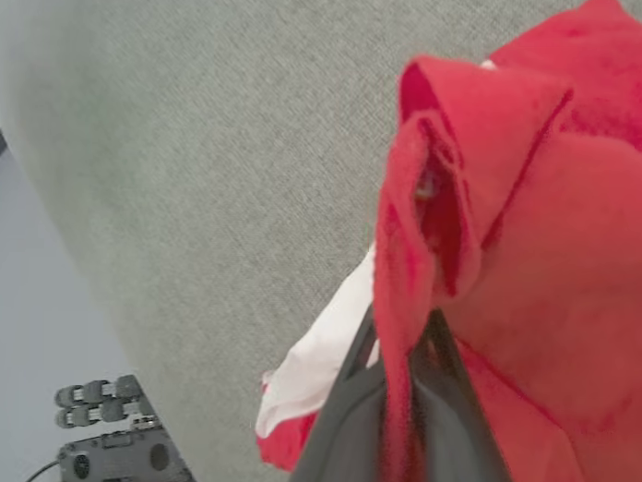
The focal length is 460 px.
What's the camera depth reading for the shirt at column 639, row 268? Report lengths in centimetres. It's about 10.8 centimeters away.
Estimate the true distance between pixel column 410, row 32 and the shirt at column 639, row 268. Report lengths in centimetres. Roughly 11.7 centimeters.
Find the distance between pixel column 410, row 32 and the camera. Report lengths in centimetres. 16.9 centimeters or so.
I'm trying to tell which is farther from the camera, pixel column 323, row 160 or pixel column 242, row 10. Pixel column 242, row 10, it's more distant.
